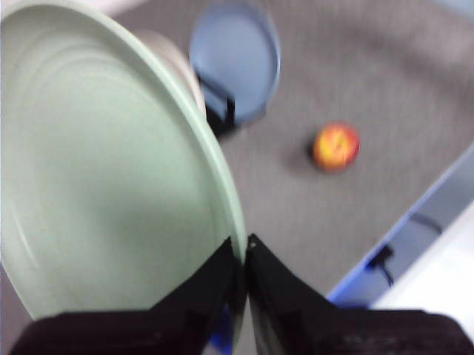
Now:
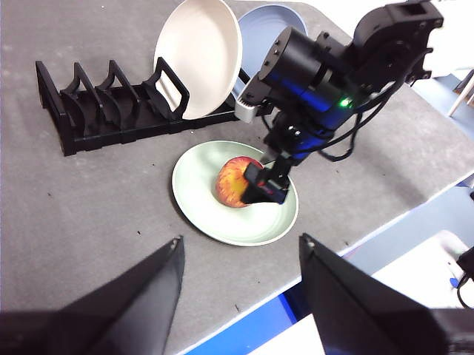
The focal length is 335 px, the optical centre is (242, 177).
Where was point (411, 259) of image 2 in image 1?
[452, 246]
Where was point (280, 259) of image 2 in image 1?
hidden
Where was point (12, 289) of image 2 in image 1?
out of view
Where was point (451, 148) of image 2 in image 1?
out of view
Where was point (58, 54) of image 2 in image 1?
hidden
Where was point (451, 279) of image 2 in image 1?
out of view
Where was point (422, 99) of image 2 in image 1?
[446, 11]
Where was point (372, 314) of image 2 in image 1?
on the gripper
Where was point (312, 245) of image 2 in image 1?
on the gripper
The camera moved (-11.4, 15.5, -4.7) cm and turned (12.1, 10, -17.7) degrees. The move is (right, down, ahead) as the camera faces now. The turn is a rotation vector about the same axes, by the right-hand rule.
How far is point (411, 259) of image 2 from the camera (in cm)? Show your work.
Match in image 1: (452, 246)
Lens distortion: small
Corrected for the turn = (452, 246) rotated by (-12.1, -10, 17.7) degrees = (352, 368)
Shift in y = 368 - 259 = 109 px
Pixels from centre = 368 - 177 = 191 px
Depth = (focal length × move down - pixels from centre × move ahead) / shift = (335 × 15.5 - 191 × (-4.7)) / 109 = (5192.5 - (-897.7)) / 109 = 6090.2 / 109 = 55.9 cm
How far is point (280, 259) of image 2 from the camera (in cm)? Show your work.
Match in image 1: hidden, so can't triangulate
Depth ≈ 48.4 cm
